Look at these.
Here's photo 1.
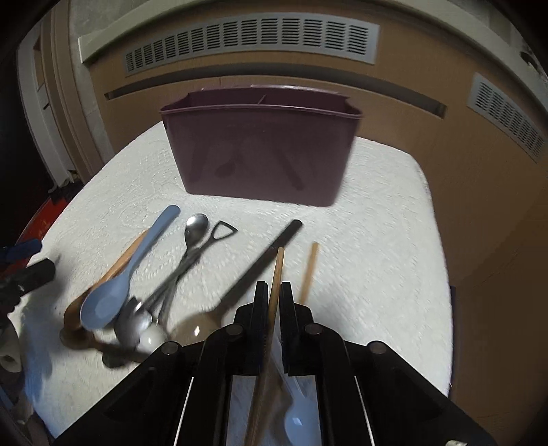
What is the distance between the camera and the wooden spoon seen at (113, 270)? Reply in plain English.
Measured from the camera, the wooden spoon seen at (113, 270) is 0.158 m away.
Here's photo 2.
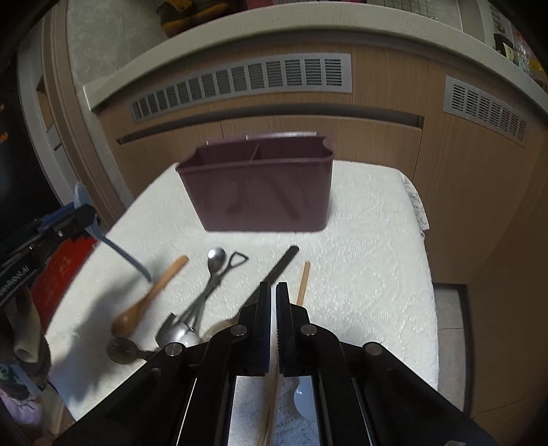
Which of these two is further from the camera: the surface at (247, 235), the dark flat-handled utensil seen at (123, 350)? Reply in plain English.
Given the surface at (247, 235) and the dark flat-handled utensil seen at (123, 350), the farther one from the lens is the surface at (247, 235).
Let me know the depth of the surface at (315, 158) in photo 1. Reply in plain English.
In camera coordinates, the surface at (315, 158) in photo 1 has a depth of 0.177 m.
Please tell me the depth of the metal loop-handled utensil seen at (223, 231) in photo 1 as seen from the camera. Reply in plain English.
Seen from the camera, the metal loop-handled utensil seen at (223, 231) in photo 1 lies at a depth of 0.200 m.
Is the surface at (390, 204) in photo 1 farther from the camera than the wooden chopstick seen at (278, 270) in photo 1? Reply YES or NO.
YES.
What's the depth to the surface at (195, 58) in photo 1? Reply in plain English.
The range from the camera to the surface at (195, 58) in photo 1 is 0.303 m.
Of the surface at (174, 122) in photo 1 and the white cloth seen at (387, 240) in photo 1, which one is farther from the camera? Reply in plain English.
For the white cloth seen at (387, 240) in photo 1 versus the surface at (174, 122) in photo 1, the deeper object is the white cloth seen at (387, 240) in photo 1.
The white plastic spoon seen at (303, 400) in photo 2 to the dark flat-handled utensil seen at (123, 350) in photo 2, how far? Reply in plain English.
Measured in 3D, the distance from the white plastic spoon seen at (303, 400) in photo 2 to the dark flat-handled utensil seen at (123, 350) in photo 2 is 0.196 m.
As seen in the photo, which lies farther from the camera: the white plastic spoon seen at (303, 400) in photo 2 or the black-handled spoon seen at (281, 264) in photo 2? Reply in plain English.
Between the white plastic spoon seen at (303, 400) in photo 2 and the black-handled spoon seen at (281, 264) in photo 2, the more distant from the lens is the black-handled spoon.
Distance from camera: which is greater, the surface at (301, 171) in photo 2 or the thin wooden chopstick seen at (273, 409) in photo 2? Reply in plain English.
Of the pair the surface at (301, 171) in photo 2 and the thin wooden chopstick seen at (273, 409) in photo 2, the one farther out is the surface at (301, 171) in photo 2.
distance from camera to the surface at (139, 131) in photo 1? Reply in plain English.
The distance between the lens and the surface at (139, 131) in photo 1 is 0.488 m.
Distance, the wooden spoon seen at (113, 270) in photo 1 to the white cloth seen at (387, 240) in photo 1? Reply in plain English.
A string stretched from the wooden spoon seen at (113, 270) in photo 1 to the white cloth seen at (387, 240) in photo 1 would measure 0.275 m.
